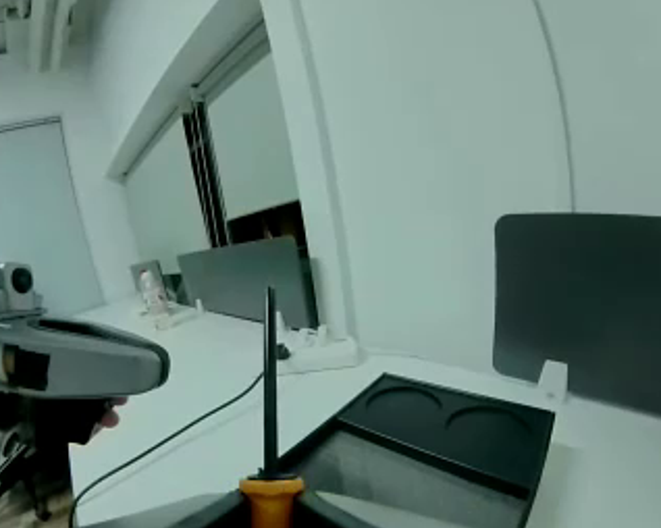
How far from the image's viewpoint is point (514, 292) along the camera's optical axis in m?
0.426

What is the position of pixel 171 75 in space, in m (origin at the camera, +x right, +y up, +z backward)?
(-0.632, 0.840, -1.192)

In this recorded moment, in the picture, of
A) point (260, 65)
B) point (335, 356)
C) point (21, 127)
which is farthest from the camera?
point (21, 127)

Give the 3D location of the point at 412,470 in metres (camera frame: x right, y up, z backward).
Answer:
(0.079, -0.175, -0.235)

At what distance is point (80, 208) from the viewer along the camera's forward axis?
205.0 centimetres

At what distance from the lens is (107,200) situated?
7.244 feet

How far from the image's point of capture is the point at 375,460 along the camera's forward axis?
0.830ft

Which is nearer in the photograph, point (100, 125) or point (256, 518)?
point (256, 518)

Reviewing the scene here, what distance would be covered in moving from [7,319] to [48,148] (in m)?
2.844

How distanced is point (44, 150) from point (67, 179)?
312 millimetres

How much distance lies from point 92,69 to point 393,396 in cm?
316.8

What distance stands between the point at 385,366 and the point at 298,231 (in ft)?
2.200

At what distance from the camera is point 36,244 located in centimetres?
179.4

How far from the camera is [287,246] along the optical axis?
2.472ft

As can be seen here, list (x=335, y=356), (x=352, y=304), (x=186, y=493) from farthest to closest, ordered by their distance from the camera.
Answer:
(x=352, y=304), (x=335, y=356), (x=186, y=493)

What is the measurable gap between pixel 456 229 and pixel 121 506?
0.677 metres

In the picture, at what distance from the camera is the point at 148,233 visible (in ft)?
6.867

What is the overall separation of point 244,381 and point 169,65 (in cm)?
128.7

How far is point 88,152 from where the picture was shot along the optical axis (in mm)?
2113

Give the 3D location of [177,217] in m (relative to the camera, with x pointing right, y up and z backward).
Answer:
(-0.859, 0.298, -1.688)

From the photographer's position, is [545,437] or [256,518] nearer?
[256,518]

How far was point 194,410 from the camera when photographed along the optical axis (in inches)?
18.45

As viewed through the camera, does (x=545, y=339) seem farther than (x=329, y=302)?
No
